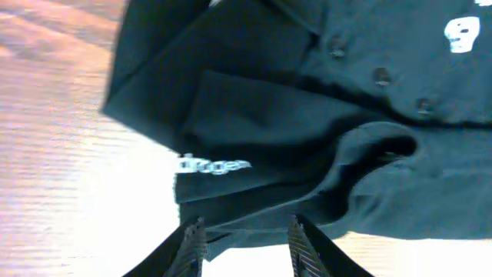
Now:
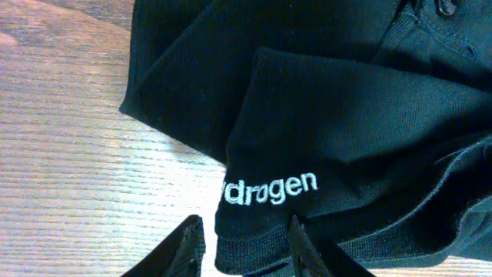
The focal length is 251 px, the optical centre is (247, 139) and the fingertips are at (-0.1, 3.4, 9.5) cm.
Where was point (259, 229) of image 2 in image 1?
[203, 192]
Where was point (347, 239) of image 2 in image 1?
[268, 206]
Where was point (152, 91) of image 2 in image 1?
[128, 98]
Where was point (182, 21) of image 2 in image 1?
[155, 48]
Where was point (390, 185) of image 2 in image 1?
[299, 168]
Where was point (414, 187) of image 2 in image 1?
[317, 171]
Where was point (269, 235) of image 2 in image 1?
[211, 199]
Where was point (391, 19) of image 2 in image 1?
[301, 56]
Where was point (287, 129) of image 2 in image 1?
[226, 128]
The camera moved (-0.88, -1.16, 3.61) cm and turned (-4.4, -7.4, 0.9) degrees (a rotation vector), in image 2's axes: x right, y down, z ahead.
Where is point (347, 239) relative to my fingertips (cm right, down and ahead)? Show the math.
In image 1: (268, 206)
Lens distortion: small
Without the rotation = (268, 206) rotated by (4.4, 7.4, -0.9) degrees = (301, 186)
Disparity in y = 186 - 239 = -53 px
Pixels from centre = 186 - 139 = 47 px
Depth = (focal length × move down - pixels from centre × move ahead) / disparity = (251 × (-1.16) - 47 × 3.61) / (-53) = (-291.16 - 169.67) / (-53) = -460.83 / (-53) = 8.7 cm
Right of the camera = (x - centre x) × depth / focal length = (347 - 247) × 8.7 / 251 = 3.5 cm
Down from the camera = (y - centre y) × depth / focal length = (239 - 139) × 8.7 / 251 = 3.5 cm
From the fingertips = (right, down, depth) - fingertips = (3.5, 3.5, 8.7) - (-0.1, 3.4, 9.5) = (3.6, 0.1, -0.8) cm
Would closing now pinch that exact spot? maybe
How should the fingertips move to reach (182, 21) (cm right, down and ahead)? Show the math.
In image 1: (155, 48)
Lens distortion: small
Without the rotation = (155, 48) rotated by (4.4, 7.4, -0.9) degrees = (187, 31)
Disparity in y = 31 - 21 = 10 px
Pixels from centre = 31 - 139 = -108 px
Depth = (focal length × move down - pixels from centre × move ahead) / disparity = (251 × (-1.16) - (-108) × 3.61) / 10 = (-291.16 - (-389.88)) / 10 = 98.72 / 10 = 9.9 cm
Right of the camera = (x - centre x) × depth / focal length = (182 - 247) × 9.9 / 251 = -2.6 cm
Down from the camera = (y - centre y) × depth / focal length = (21 - 139) × 9.9 / 251 = -4.7 cm
From the fingertips = (right, down, depth) - fingertips = (-2.6, -4.7, 9.9) - (-0.1, 3.4, 9.5) = (-2.5, -8.1, 0.4) cm
Would closing now pinch that exact spot? no
